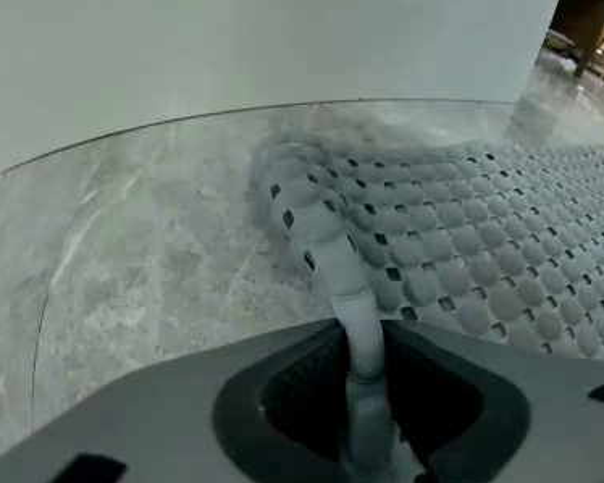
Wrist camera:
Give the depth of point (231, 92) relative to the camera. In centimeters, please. 28.4 cm
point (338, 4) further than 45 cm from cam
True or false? False
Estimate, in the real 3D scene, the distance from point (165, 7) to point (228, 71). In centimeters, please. 10.5 cm
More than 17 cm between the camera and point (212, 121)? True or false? True
